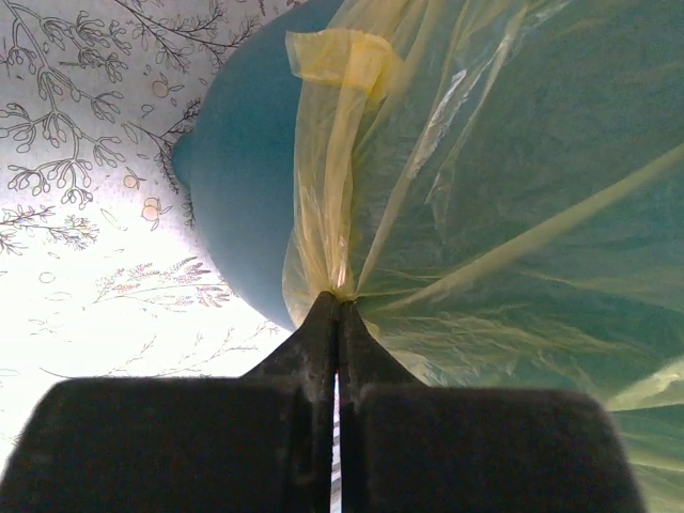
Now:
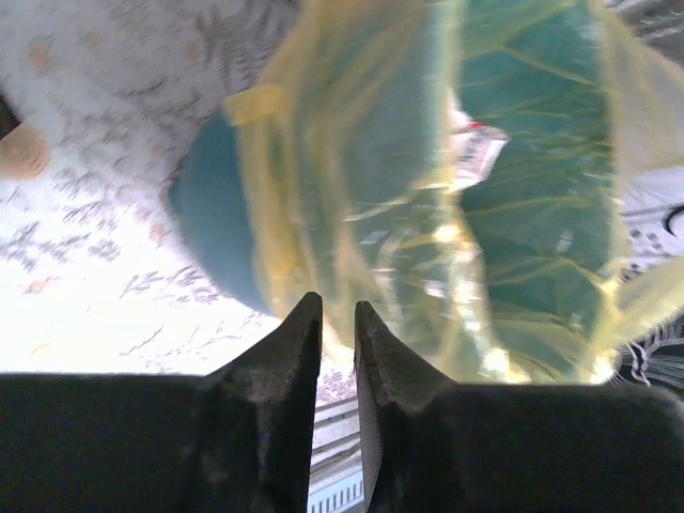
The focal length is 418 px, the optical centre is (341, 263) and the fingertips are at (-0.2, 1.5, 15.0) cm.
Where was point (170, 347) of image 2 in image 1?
[163, 366]
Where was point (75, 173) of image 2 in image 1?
[29, 111]
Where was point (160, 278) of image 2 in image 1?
[154, 273]
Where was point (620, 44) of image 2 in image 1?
out of view
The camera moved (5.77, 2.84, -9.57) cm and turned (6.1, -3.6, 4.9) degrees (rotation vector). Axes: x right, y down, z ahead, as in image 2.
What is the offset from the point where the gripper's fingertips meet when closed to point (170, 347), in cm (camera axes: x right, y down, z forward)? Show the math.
In image 1: (163, 366)
Lens distortion: small
Corrected for the turn = (163, 366) rotated by (-6.1, 3.6, -4.9) degrees = (199, 426)
Parallax in y = 426 - 347 = 79 px
Pixels from centre = 426 - 263 = 163 px
Depth = (focal length * move down - pixels from centre * move ahead) / parallax = (418 * 2.84 - 163 * (-9.57)) / 79 = (1187.12 - (-1559.91)) / 79 = 2747.03 / 79 = 34.8 cm
Right of the camera ~ -14.4 cm
Down from the camera ~ 7.1 cm
From the fingertips = (right, down, depth) - fingertips = (-14.4, 7.1, 34.8) - (-0.2, 1.5, 15.0) = (-14.2, 5.6, 19.8) cm
If I closed now, would that point be between the fingertips? no
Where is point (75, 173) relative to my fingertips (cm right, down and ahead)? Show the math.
In image 1: (29, 111)
Lens distortion: small
Corrected for the turn = (29, 111) rotated by (-6.1, 3.6, -4.9) degrees = (67, 189)
Parallax in y = 189 - 173 = 16 px
Pixels from centre = 189 - 263 = -74 px
Depth = (focal length * move down - pixels from centre * move ahead) / parallax = (418 * 2.84 - (-74) * (-9.57)) / 16 = (1187.12 - 708.18) / 16 = 478.94 / 16 = 29.9 cm
Right of the camera ~ -19.4 cm
Down from the camera ~ -6.6 cm
From the fingertips = (right, down, depth) - fingertips = (-19.4, -6.6, 29.9) - (-0.2, 1.5, 15.0) = (-19.2, -8.1, 14.9) cm
If I closed now, would that point be between the fingertips? no
